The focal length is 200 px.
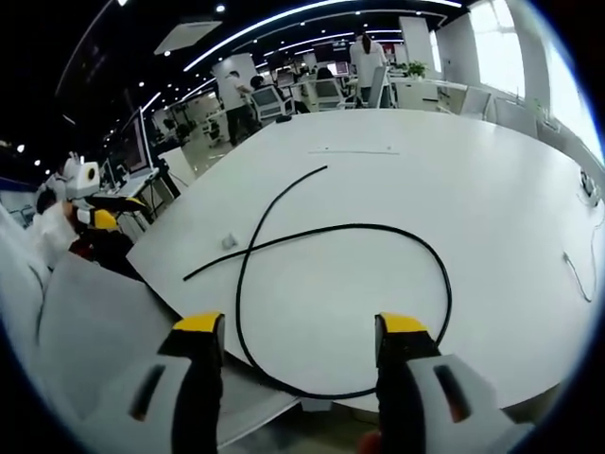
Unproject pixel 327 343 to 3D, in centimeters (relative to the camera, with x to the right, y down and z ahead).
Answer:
(3.1, 14.1, 21.2)

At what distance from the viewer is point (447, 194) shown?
0.33m

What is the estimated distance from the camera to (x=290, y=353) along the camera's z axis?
21.2 centimetres

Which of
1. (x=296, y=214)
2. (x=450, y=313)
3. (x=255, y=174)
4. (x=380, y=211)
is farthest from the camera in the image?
(x=255, y=174)

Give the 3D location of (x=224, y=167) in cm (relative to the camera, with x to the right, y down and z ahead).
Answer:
(-31.0, -23.9, 72.6)

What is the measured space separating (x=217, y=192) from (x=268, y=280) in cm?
39.3

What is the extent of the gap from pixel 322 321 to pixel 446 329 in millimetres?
165

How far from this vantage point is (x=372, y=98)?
1.11m

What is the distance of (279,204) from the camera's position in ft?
1.45

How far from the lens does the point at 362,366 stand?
0.590ft

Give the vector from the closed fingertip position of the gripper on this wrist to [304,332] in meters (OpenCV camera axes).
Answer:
(-0.001, 0.072, 0.104)

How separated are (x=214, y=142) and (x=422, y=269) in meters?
5.03

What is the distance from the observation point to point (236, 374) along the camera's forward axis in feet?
0.64

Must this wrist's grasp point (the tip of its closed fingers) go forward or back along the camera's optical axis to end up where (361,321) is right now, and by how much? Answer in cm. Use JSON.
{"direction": "forward", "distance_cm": 9.6}

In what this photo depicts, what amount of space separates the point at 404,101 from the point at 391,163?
2.64 metres

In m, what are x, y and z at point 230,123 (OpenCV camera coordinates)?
(-1.464, -2.114, 3.449)

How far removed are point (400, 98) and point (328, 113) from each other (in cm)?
204.9

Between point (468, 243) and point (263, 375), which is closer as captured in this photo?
point (263, 375)

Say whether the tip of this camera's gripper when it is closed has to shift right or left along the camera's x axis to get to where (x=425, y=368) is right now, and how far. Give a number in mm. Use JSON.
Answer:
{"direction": "right", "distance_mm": 37}

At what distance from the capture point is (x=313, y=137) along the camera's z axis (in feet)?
2.34

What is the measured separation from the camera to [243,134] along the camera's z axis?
12.743 feet

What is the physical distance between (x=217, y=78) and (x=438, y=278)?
6575 mm

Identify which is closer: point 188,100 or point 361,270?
point 361,270

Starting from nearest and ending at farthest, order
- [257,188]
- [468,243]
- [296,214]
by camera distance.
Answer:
[468,243]
[296,214]
[257,188]

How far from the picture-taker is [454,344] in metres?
0.16

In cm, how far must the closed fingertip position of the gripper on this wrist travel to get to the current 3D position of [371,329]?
13.2

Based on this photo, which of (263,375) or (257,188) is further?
(257,188)
